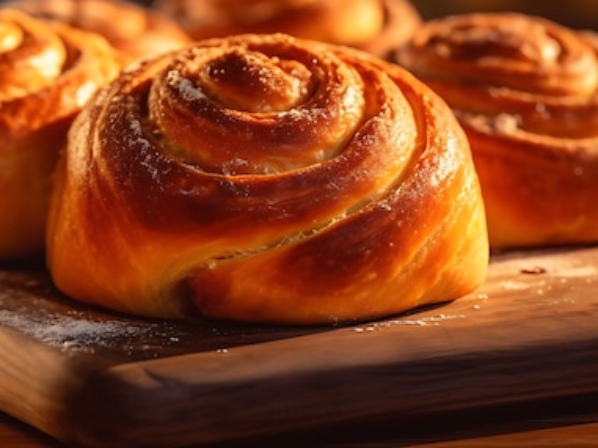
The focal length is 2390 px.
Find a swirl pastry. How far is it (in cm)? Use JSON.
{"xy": [267, 189], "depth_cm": 54.5}
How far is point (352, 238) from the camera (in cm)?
54.6
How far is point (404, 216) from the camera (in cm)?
55.3
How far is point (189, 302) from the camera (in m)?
0.554
